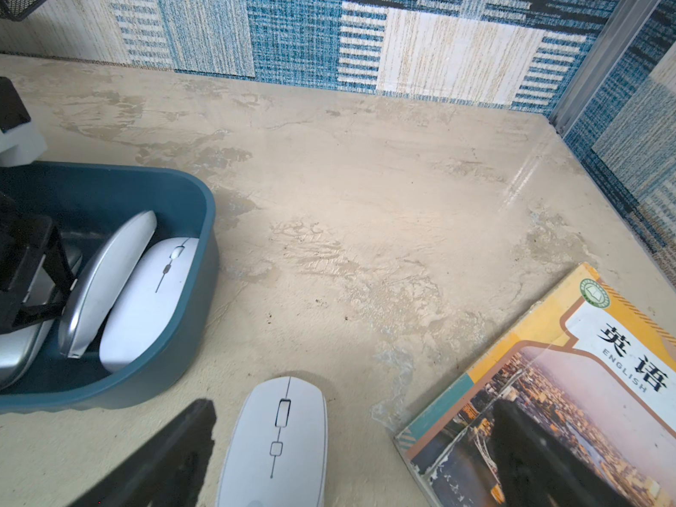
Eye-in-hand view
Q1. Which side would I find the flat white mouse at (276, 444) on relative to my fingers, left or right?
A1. I'd say left.

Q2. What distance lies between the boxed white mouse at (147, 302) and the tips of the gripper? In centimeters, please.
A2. Close to 18.6 centimeters.

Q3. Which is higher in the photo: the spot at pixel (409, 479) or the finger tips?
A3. In the photo, the finger tips appear higher than the spot at pixel (409, 479).

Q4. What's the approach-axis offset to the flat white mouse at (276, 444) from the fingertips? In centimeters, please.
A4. It's 4.1 centimeters.

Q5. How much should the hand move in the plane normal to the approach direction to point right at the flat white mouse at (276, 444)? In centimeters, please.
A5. It's 4.6 centimeters left and 7.9 centimeters down.

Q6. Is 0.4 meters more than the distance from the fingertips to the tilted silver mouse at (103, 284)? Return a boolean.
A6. true

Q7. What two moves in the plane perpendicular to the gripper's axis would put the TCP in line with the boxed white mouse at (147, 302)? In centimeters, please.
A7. Go 14.9 centimeters left and 3.3 centimeters down.

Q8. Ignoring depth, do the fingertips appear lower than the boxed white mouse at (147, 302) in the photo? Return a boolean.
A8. True.

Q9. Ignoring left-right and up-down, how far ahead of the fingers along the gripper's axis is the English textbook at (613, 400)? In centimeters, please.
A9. Around 9.0 centimeters to go.

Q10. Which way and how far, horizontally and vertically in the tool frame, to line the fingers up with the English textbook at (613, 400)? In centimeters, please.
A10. The gripper should go 19.8 centimeters right and 10.4 centimeters down.

